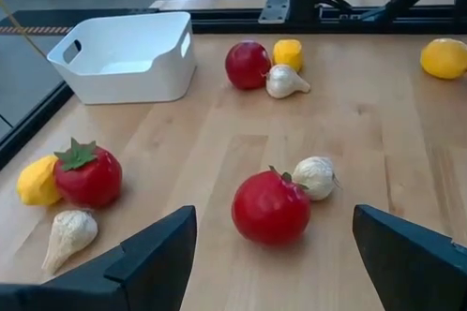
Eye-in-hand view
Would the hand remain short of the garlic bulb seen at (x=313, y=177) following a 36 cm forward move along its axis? no
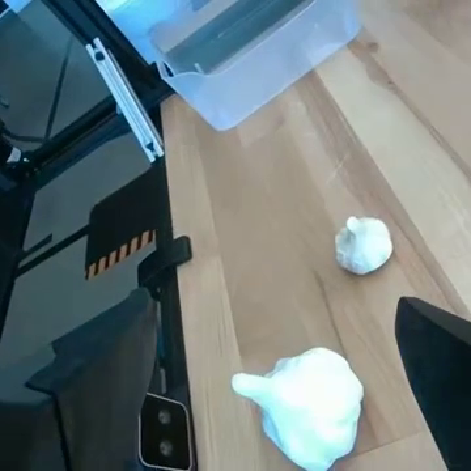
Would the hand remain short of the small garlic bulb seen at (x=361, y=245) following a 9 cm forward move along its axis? yes
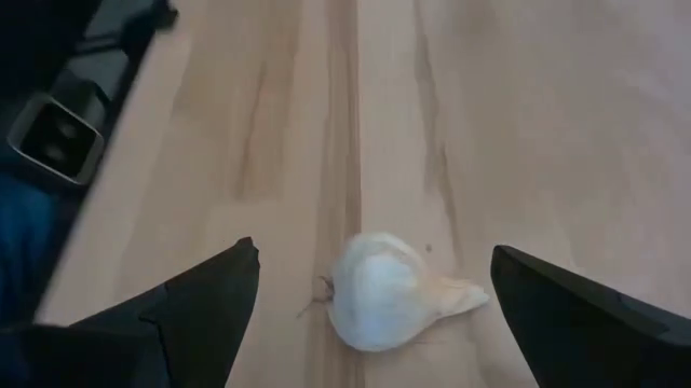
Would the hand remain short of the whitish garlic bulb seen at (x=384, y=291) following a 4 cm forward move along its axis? no
